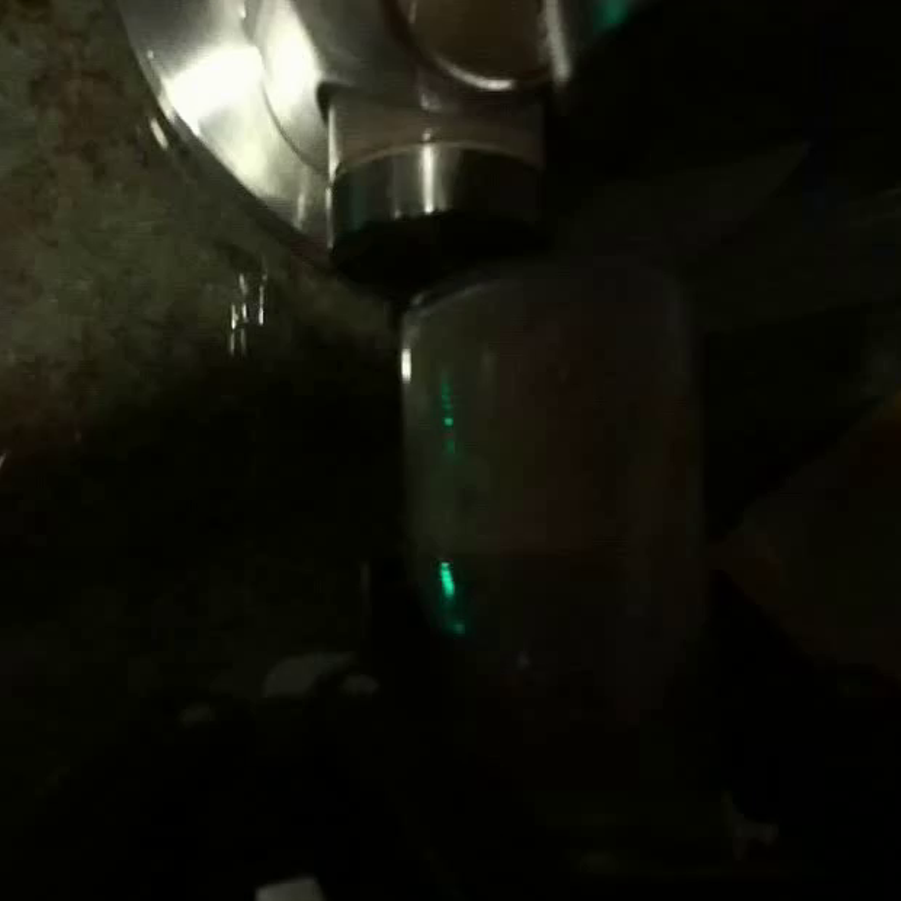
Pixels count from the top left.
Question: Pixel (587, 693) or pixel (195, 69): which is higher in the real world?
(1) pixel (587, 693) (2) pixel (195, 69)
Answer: 1

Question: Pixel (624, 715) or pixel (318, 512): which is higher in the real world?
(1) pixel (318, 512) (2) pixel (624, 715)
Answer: 2

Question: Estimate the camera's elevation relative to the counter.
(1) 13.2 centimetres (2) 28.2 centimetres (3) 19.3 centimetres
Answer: 2

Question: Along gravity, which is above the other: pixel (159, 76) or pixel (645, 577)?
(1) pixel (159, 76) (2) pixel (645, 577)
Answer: 2

